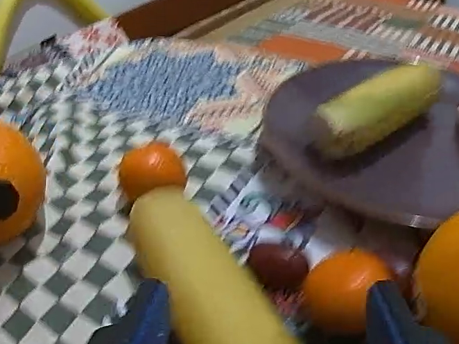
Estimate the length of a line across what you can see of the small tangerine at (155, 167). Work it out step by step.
True span ≈ 3.5 cm
Edges: (118, 179), (182, 160)
Span in the image = sqrt((182 - 118)^2 + (179 - 160)^2) = 67 px
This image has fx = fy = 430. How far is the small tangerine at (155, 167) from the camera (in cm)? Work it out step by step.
Depth = focal length * true span / span in the image = 430 * 3.5 / 67 = 22.5 cm
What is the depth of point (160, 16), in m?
0.868
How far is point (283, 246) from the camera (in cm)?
18.3
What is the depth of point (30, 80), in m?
0.379
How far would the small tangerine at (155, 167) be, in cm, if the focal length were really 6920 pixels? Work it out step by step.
Depth = focal length * true span / span in the image = 6920 * 3.5 / 67 = 361.5 cm
